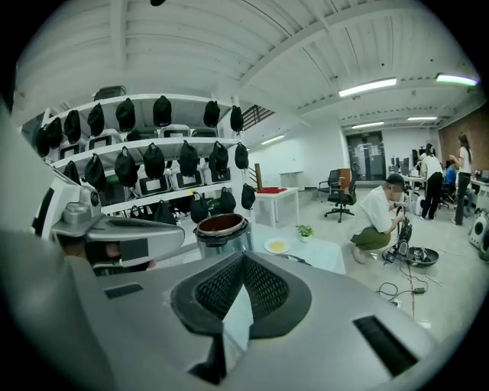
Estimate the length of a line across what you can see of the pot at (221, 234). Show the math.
True size ≈ 22.6 cm
Opposite edges: (196, 238), (250, 230)
Apparent size = √((250 - 196)² + (238 - 230)²) = 55 px
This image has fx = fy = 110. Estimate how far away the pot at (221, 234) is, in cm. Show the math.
Distance from the camera = focal length × true size / apparent size = 110 × 22.6 / 55 = 45.2 cm
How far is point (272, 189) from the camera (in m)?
1.951
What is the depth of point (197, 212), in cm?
84.2
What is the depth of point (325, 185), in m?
3.378
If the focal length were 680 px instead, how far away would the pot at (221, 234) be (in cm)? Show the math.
Distance from the camera = focal length × true size / apparent size = 680 × 22.6 / 55 = 279.4 cm
